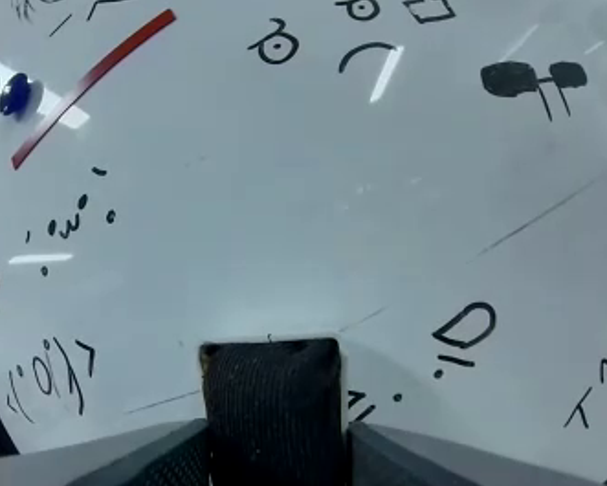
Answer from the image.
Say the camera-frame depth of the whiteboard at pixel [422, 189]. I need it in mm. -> ~110 mm
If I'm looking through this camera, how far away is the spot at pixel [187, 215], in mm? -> ~113 mm
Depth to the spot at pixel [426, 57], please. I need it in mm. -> ~113 mm
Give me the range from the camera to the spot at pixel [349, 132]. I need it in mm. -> ~112 mm
